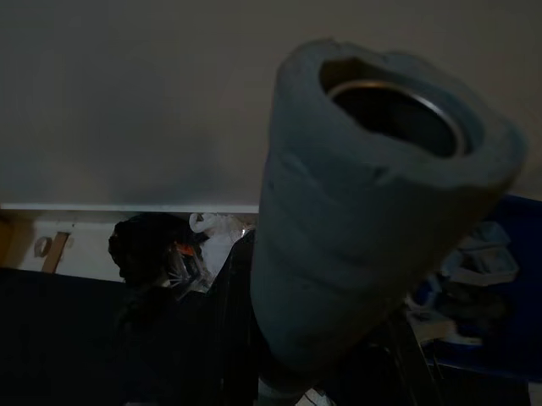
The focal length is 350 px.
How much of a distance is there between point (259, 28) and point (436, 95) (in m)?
0.26

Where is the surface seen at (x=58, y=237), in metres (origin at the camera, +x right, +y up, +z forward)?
(-0.534, -0.087, 0.856)

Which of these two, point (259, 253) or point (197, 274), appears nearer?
point (259, 253)

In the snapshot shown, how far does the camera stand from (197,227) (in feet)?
2.30

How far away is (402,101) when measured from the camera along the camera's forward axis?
62 mm

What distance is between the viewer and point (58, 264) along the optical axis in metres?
0.83

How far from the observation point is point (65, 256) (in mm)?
833

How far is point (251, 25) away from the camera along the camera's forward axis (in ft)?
0.92

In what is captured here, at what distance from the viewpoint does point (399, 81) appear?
6.1cm

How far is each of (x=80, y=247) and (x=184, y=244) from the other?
30.0 cm

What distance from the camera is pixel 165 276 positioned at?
0.74m

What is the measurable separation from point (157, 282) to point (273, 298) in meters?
0.74

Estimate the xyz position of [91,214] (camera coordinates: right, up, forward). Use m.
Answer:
(-0.426, -0.028, 0.807)

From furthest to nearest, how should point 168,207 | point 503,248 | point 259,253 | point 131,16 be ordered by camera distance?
point 168,207, point 503,248, point 131,16, point 259,253

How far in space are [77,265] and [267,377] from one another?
2.885 feet

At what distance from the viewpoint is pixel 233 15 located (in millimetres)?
273

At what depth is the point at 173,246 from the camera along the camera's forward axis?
73.2cm

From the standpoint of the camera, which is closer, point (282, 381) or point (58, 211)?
point (282, 381)

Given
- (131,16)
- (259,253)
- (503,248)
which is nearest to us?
(259,253)

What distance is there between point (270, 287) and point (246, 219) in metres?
0.64

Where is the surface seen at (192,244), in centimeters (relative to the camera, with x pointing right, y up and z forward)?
(-16.7, -8.8, 71.8)

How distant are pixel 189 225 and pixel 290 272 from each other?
0.69 meters

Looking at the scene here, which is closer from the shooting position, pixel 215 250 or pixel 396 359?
pixel 396 359
